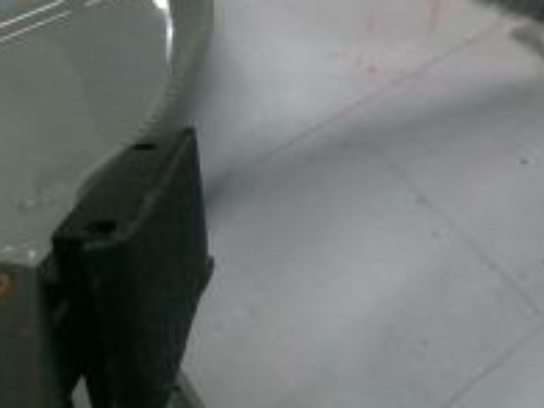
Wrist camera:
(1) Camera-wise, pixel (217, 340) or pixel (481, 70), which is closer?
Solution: pixel (217, 340)
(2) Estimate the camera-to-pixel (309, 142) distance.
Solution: 192 mm
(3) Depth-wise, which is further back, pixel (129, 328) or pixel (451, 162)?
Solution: pixel (451, 162)
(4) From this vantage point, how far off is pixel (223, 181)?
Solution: 187 mm
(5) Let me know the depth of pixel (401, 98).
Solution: 199 mm
